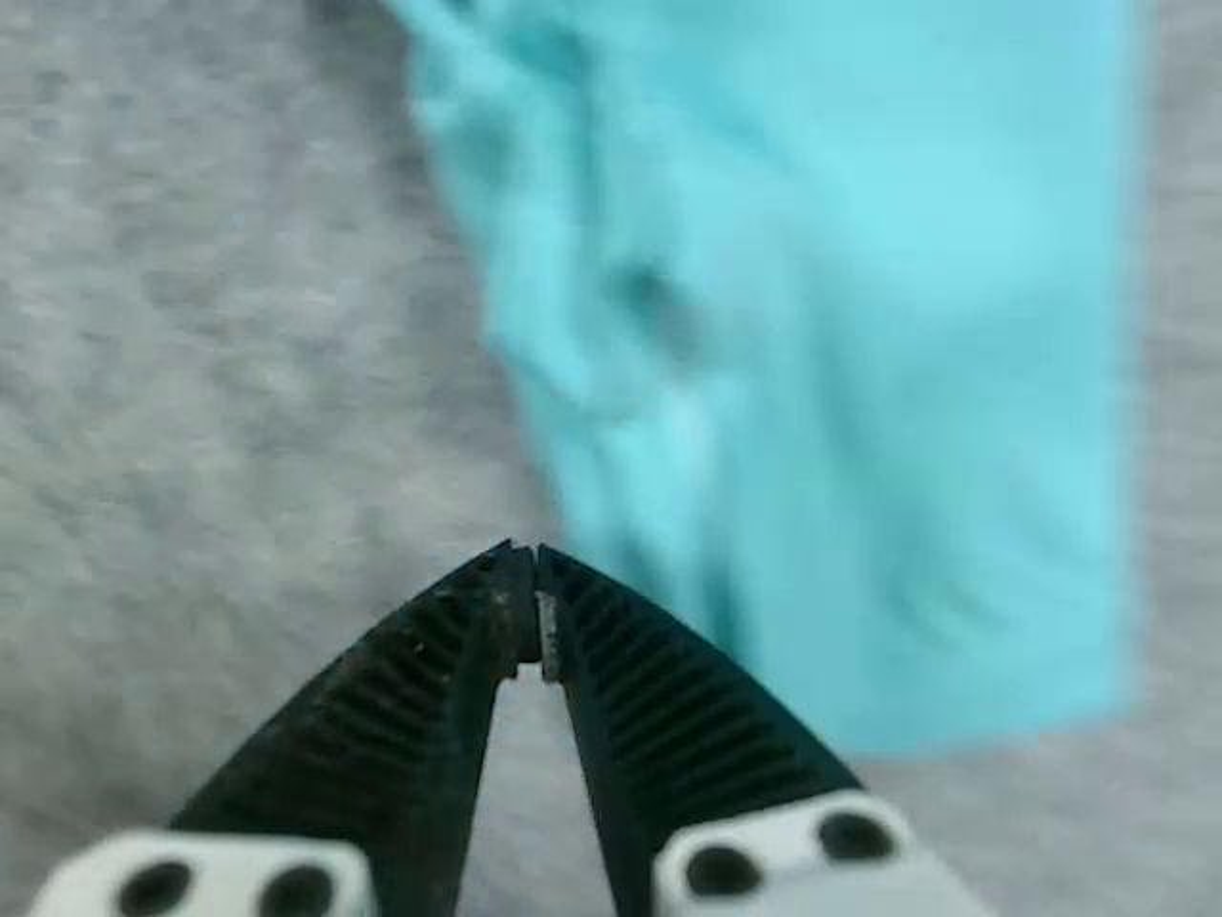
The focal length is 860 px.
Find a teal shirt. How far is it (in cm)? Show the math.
Location: (860, 362)
Opposite edges: (510, 378), (1131, 378)
Size in pixels = 1131 - 510 = 621 px
Real size: about 13.0 cm
Depth = focal length * real size / size in pixels = 860 * 13.0 / 621 = 18.0 cm
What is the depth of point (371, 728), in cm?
9.2
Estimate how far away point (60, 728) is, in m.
0.18
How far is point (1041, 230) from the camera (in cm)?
16.5
